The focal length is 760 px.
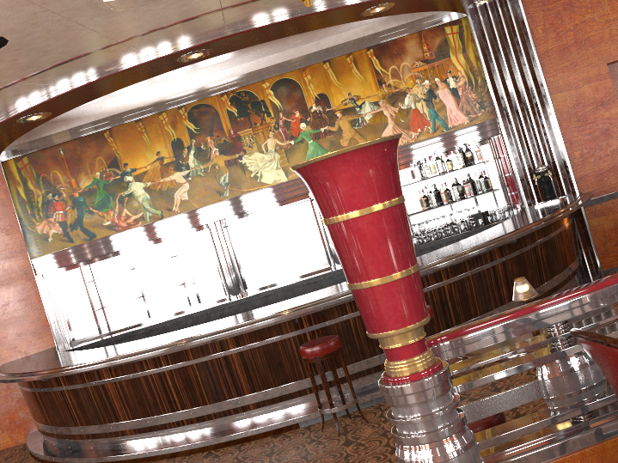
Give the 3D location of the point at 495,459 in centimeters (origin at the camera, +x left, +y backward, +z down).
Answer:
(-70, -289, 85)

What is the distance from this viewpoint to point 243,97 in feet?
31.8

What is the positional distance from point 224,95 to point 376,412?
190 inches

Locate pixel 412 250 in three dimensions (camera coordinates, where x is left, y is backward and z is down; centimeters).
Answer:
(-34, -249, 6)

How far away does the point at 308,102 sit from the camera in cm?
967

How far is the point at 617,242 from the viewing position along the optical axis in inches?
368

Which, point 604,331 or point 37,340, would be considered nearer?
point 604,331

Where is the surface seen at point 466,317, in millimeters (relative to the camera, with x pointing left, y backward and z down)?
(-1486, -7262, 811)

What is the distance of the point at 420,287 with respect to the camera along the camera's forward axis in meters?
2.50

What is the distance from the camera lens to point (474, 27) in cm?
944

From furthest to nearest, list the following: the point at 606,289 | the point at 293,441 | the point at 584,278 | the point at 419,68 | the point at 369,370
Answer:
the point at 419,68 → the point at 584,278 → the point at 369,370 → the point at 293,441 → the point at 606,289

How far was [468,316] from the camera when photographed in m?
7.28

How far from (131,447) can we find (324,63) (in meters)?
5.13

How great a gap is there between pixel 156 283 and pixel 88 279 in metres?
0.91

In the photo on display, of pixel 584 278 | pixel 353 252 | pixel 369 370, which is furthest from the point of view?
pixel 584 278

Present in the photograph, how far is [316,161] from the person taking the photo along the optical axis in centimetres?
238

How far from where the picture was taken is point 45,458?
8.23 m

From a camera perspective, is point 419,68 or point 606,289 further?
point 419,68

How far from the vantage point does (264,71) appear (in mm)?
9592

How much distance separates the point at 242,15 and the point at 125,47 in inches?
41.2

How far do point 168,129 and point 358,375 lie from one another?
4448mm

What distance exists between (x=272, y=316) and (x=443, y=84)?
4.40 m

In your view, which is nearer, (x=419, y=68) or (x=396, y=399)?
(x=396, y=399)
